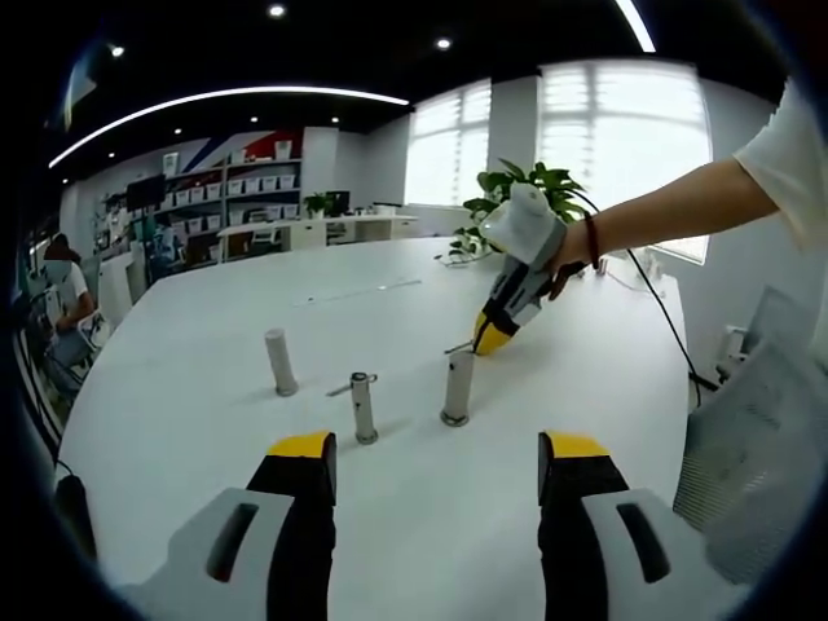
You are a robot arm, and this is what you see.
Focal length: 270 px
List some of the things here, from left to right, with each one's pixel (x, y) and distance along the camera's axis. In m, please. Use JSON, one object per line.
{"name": "white storage bin", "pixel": [214, 190], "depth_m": 3.401}
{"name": "white storage bin", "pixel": [251, 184], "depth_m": 3.868}
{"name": "white storage bin", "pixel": [268, 184], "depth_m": 4.090}
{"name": "white storage bin", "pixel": [282, 149], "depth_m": 4.065}
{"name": "white cylinder", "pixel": [286, 384], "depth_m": 0.241}
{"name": "white storage bin", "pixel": [286, 181], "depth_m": 4.313}
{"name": "white storage bin", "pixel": [289, 211], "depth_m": 4.509}
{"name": "white desk", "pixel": [305, 233], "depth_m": 2.740}
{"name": "green potted plant", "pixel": [318, 205], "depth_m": 3.140}
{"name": "white cylinder", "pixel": [366, 434], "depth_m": 0.200}
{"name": "white cylinder", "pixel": [454, 413], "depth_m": 0.228}
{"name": "green potted plant", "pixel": [558, 186], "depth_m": 0.743}

